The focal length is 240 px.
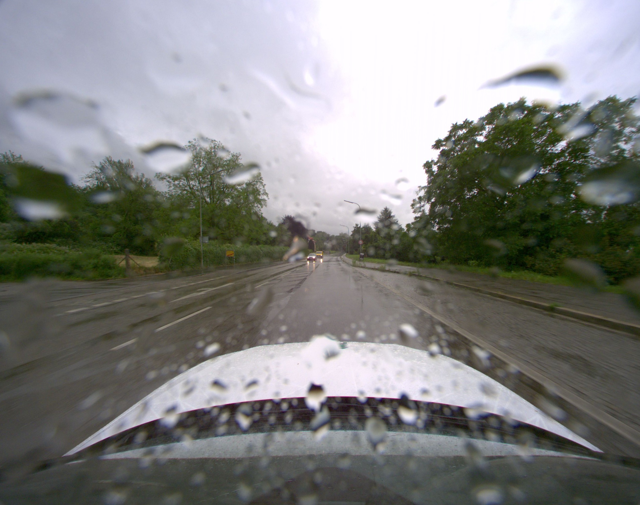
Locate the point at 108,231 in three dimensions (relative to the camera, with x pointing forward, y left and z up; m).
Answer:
(47.14, 42.59, 3.81)

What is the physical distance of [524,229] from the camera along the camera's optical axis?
50.0 feet

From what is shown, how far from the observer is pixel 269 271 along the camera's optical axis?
18674 mm

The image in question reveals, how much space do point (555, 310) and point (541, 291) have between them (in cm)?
212

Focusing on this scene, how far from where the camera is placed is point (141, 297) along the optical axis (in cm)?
801

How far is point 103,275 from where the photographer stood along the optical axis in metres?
13.9

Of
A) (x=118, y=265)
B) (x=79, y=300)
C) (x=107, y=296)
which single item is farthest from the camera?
(x=118, y=265)

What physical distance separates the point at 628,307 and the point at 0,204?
214 feet

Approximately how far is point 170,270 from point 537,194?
25631 mm

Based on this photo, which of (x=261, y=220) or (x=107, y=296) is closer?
(x=107, y=296)

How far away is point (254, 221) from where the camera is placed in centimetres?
4233

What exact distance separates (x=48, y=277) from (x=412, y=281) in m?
19.9

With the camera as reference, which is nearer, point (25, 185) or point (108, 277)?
point (108, 277)

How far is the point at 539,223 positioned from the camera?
14182 mm

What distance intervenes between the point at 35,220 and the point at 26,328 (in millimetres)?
44281

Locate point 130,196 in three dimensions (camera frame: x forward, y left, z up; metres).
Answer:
(43.11, 34.99, 9.68)

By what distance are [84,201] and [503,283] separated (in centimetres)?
7889

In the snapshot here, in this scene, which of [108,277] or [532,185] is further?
[532,185]

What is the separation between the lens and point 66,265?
46.0ft

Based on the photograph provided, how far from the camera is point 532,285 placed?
895 centimetres

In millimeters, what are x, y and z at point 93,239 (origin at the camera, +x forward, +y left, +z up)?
(44658, 43031, 2207)

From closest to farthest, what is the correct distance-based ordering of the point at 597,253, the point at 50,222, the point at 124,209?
the point at 597,253 → the point at 50,222 → the point at 124,209

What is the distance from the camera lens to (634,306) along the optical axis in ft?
18.3
